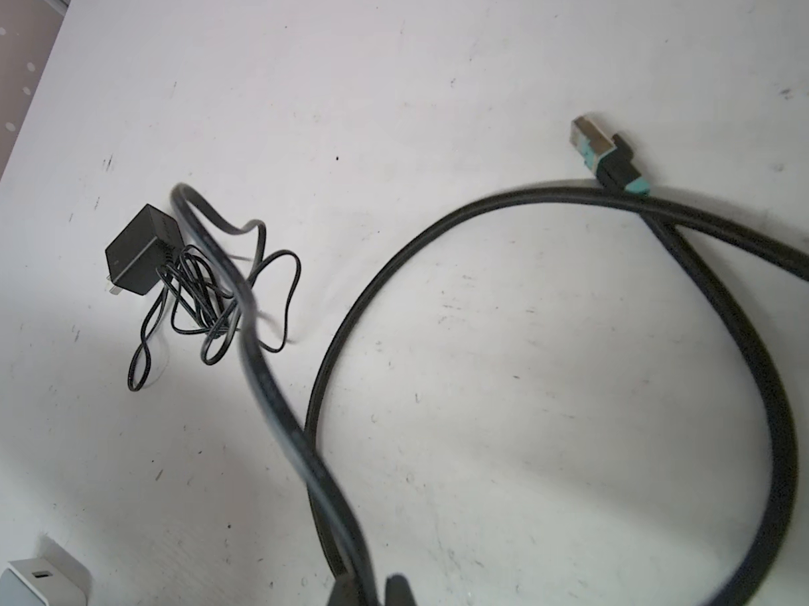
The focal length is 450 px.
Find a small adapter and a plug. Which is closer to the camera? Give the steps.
Small adapter: pixel (145, 244), depth ≈ 30.1 cm
Plug: pixel (606, 154), depth ≈ 18.2 cm
Depths: 18.2 < 30.1
Closer: plug
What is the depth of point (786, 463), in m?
0.139
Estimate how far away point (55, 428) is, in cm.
34.8
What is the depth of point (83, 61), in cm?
49.1
